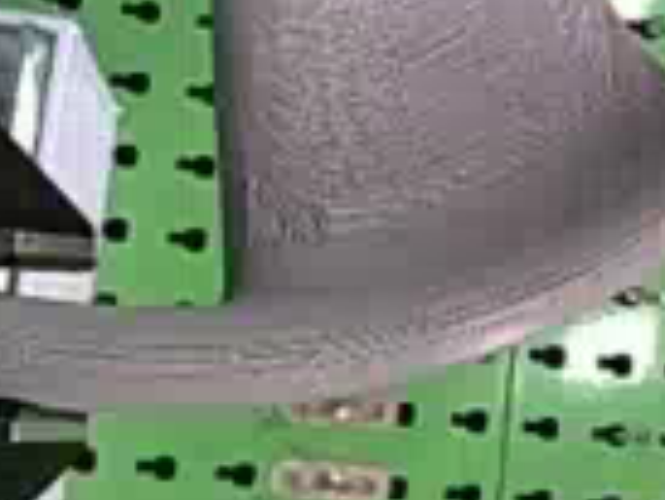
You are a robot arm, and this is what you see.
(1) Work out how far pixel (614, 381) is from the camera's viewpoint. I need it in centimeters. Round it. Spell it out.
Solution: Sixty-nine centimetres.
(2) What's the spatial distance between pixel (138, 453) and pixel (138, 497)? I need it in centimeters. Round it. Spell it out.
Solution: Three centimetres.
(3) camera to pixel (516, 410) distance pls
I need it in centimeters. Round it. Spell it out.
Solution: Sixty-nine centimetres.
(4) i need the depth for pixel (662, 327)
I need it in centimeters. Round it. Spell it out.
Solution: Seventy centimetres.
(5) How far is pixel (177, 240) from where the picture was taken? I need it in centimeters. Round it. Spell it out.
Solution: Seventy-one centimetres.
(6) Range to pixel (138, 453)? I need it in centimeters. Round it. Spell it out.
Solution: Sixty-seven centimetres.
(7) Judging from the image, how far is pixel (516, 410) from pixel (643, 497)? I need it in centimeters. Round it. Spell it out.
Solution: Eleven centimetres.
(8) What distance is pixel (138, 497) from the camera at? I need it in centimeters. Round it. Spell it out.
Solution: Sixty-seven centimetres.
